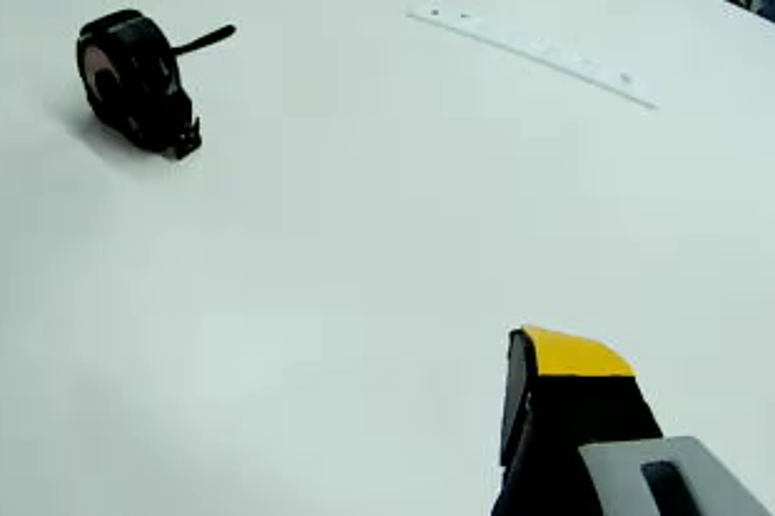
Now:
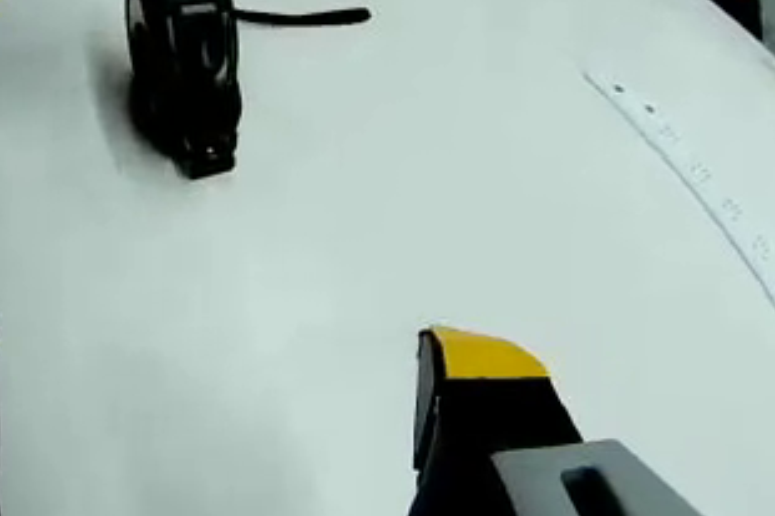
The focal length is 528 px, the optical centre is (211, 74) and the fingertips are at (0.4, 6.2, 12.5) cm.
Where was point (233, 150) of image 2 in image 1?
[197, 131]
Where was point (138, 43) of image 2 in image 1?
[102, 85]
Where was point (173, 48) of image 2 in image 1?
[139, 75]
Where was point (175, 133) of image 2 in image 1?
[156, 131]
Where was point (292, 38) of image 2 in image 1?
[188, 60]
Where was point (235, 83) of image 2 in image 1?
[181, 89]
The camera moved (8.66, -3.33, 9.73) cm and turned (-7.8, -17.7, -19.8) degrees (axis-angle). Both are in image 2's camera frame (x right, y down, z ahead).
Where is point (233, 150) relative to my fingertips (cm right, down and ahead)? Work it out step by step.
Match in image 1: (197, 131)
Lens distortion: small
Corrected for the turn = (197, 131) rotated by (7.8, 17.7, 19.8) degrees = (354, 81)
Shift in x = 354 - 233 = 121 px
Pixels from centre = 354 - 211 = 143 px
Depth = (focal length × move right - pixels from centre × move ahead) / shift = (528 × 8.66 - 143 × 9.73) / 121 = (4572.48 - 1391.39) / 121 = 3181.09 / 121 = 26.3 cm
Right of the camera = (x - centre x) × depth / focal length = (233 - 211) × 26.3 / 528 = 1.1 cm
Down from the camera = (y - centre y) × depth / focal length = (150 - 74) × 26.3 / 528 = 3.8 cm
From the fingertips = (right, down, depth) - fingertips = (1.1, 3.8, 26.3) - (0.4, 6.2, 12.5) = (0.7, -2.4, 13.8) cm
If I closed now, would that point be between the fingertips? no
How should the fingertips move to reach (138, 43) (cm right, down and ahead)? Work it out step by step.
Match in image 1: (102, 85)
Lens distortion: small
Corrected for the turn = (102, 85) rotated by (7.8, 17.7, 19.8) degrees = (279, 5)
Shift in x = 279 - 138 = 141 px
Pixels from centre = 279 - 211 = 68 px
Depth = (focal length × move right - pixels from centre × move ahead) / shift = (528 × 8.66 - 68 × 9.73) / 141 = (4572.48 - 661.64) / 141 = 3910.84 / 141 = 27.7 cm
Right of the camera = (x - centre x) × depth / focal length = (138 - 211) × 27.7 / 528 = -3.8 cm
Down from the camera = (y - centre y) × depth / focal length = (43 - 74) × 27.7 / 528 = -1.6 cm
From the fingertips = (right, down, depth) - fingertips = (-3.8, -1.6, 27.7) - (0.4, 6.2, 12.5) = (-4.2, -7.8, 15.2) cm
If I closed now, would that point be between the fingertips? no
